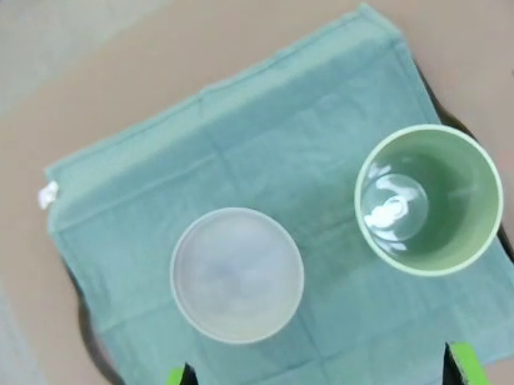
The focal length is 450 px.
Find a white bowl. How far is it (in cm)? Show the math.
Location: (235, 265)
Opposite edges: (236, 208), (236, 343)
Size in pixels = 343 − 208 = 135 px
Physical size ≈ 11.6 cm
Distance from the camera = focal length × physical size / size in pixels = 450 × 11.6 / 135 = 38.7 cm
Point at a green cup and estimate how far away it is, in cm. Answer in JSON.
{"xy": [429, 190], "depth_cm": 39.1}
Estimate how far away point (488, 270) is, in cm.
40.4
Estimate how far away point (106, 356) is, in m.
0.408
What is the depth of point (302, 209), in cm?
40.6
